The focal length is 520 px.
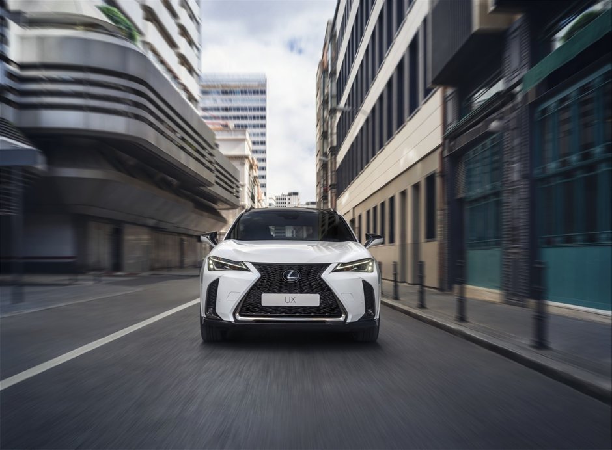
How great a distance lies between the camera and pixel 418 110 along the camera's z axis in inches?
677

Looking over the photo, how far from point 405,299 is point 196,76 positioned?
138 feet

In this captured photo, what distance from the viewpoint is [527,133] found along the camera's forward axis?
9969 millimetres

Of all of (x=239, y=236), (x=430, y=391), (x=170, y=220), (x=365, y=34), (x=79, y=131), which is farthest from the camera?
(x=170, y=220)

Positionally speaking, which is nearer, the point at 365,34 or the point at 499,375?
the point at 499,375

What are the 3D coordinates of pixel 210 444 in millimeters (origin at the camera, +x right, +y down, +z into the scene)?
(-502, 1157, 2727)

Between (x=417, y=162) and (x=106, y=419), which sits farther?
(x=417, y=162)

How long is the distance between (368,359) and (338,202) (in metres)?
38.1

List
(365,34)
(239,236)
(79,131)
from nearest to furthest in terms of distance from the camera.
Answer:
(239,236) → (79,131) → (365,34)

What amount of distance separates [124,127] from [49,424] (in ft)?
74.5

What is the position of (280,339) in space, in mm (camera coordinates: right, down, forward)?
(-296, 1349, 6117)

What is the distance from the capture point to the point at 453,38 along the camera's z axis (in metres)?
12.3

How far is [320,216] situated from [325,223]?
23 cm

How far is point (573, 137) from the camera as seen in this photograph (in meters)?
8.59

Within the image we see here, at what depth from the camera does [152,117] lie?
26.9 metres

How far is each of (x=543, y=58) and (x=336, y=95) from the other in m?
35.3

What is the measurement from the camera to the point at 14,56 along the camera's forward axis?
74.5 ft

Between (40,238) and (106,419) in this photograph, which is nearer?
(106,419)

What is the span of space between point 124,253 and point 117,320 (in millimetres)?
24754

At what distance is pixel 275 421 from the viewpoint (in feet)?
10.3

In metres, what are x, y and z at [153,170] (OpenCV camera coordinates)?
(-9.80, -3.50, 33.38)

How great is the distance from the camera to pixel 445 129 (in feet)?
48.2

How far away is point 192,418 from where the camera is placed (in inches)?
125
